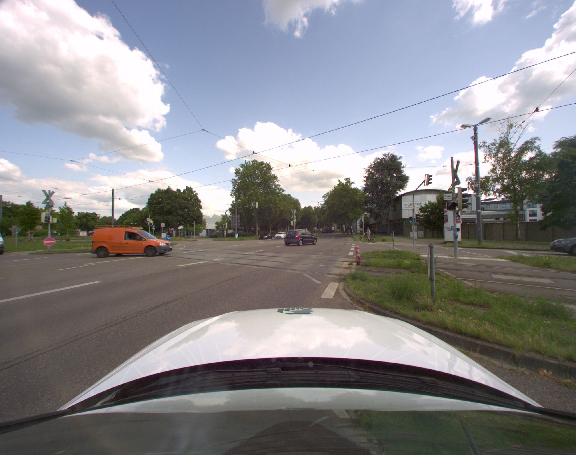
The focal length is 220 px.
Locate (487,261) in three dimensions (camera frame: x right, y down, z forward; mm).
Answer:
(8698, 1559, 9573)

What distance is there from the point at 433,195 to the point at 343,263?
143 feet

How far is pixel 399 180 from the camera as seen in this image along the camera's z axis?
48.3m

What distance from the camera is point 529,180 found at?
21849 millimetres

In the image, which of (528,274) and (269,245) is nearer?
(528,274)

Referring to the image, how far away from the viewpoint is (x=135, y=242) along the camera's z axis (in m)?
13.2

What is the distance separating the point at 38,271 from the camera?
27.6 feet

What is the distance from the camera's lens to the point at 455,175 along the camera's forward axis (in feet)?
36.7

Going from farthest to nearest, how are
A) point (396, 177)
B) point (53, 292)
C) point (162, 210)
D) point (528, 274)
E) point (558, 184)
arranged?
point (162, 210)
point (396, 177)
point (558, 184)
point (528, 274)
point (53, 292)

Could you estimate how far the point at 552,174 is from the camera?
850 inches

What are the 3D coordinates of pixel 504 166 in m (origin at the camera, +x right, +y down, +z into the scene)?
(25.97, -7.17, 26.34)

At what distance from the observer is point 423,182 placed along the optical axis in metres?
17.7

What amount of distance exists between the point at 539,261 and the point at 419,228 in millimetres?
35235

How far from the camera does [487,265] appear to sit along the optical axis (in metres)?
8.80

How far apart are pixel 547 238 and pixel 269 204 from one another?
40.9 metres

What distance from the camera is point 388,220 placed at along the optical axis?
48.2 m

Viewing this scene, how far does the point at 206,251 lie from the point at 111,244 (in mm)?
5749

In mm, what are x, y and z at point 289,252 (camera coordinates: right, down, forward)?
(-217, 1800, 14862)

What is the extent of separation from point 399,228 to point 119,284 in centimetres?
5203

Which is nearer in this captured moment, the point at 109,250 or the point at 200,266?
the point at 200,266

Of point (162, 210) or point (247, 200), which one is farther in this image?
point (162, 210)

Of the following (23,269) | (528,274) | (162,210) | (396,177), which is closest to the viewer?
(528,274)

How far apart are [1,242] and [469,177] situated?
45363mm
